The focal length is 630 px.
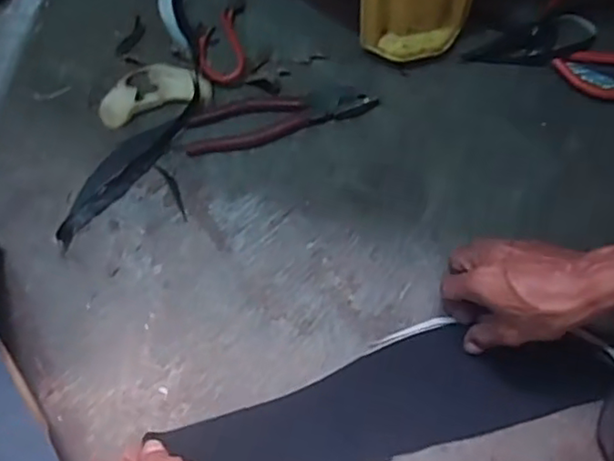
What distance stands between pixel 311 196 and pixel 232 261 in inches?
3.89

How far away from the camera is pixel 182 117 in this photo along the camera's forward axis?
63.6 centimetres

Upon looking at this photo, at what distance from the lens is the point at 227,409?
1.838 ft

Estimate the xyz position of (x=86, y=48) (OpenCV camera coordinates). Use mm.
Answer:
(-234, -193, 664)

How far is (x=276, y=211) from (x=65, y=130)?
0.766 ft

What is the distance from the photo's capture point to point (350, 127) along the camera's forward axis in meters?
0.63

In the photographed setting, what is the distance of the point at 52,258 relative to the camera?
0.61 meters

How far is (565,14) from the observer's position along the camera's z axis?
2.115 ft

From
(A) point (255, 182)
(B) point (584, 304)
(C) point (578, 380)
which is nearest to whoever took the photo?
(B) point (584, 304)

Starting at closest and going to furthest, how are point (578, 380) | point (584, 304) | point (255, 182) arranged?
point (584, 304)
point (578, 380)
point (255, 182)

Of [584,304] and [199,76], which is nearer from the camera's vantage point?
[584,304]

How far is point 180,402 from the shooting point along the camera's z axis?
567 millimetres

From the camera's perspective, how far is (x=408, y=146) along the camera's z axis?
0.61 meters

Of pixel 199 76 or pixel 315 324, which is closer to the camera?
pixel 315 324

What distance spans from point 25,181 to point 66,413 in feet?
0.75

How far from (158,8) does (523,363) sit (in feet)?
1.66

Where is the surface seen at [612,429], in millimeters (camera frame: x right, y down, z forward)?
(262, 171, 537)

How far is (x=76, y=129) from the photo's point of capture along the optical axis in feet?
2.10

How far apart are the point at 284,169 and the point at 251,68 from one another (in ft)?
0.37

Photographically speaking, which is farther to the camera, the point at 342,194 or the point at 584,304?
the point at 342,194

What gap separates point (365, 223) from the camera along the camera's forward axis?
60.3 cm

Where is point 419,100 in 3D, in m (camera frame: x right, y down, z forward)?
(0.114, -0.131, 0.633)

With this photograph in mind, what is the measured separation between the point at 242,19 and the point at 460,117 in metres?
0.25
